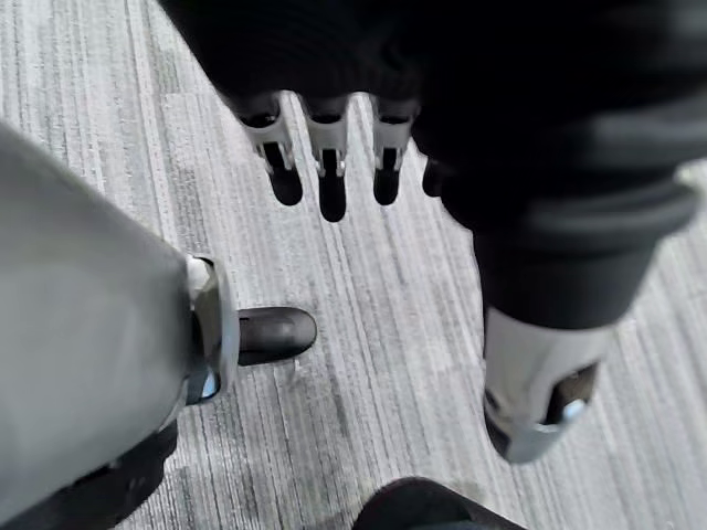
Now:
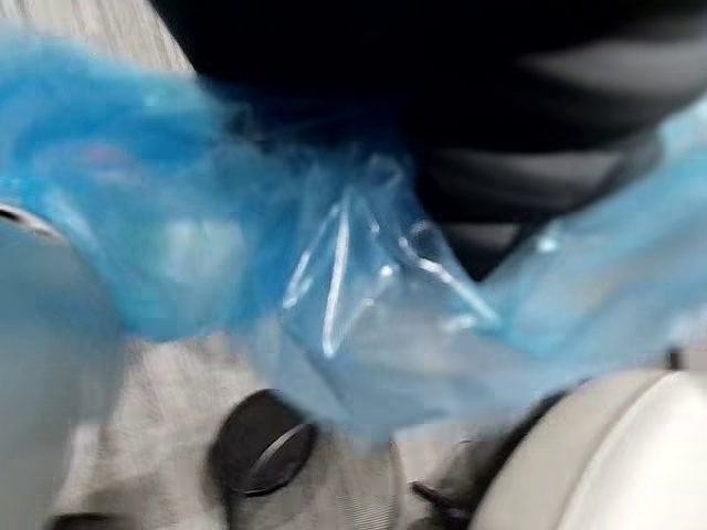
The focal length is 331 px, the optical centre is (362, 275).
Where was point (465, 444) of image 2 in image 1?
out of view
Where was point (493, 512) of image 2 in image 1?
out of view
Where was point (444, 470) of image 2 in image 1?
out of view
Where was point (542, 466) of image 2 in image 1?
out of view
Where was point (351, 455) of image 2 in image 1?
out of view
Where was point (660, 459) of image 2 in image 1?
out of view
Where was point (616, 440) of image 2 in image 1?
out of view
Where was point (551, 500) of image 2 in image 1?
out of view
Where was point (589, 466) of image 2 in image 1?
out of view
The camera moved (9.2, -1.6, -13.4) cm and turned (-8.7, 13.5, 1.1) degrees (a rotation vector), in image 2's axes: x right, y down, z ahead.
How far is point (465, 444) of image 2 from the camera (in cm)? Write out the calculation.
Match in image 1: out of view, so can't triangulate
Estimated depth ≈ 80.7 cm
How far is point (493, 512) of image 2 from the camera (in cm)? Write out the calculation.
Match in image 1: out of view, so can't triangulate
Estimated depth ≈ 60.6 cm
